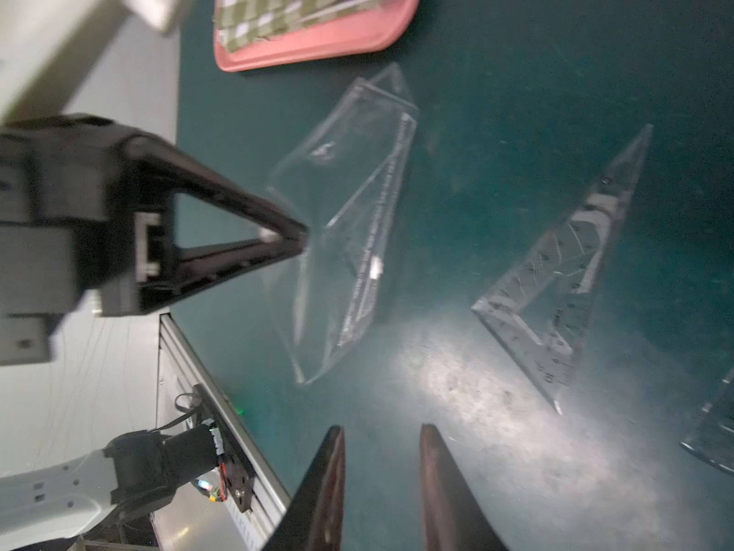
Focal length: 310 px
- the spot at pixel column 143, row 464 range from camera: 37.3 cm
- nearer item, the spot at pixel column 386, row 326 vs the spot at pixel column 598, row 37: the spot at pixel column 598, row 37
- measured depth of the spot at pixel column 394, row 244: 23.6 cm
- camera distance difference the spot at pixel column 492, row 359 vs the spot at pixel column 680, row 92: 6.2 cm
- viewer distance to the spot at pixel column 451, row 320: 20.8 cm
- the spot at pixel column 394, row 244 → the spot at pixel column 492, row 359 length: 10.1 cm
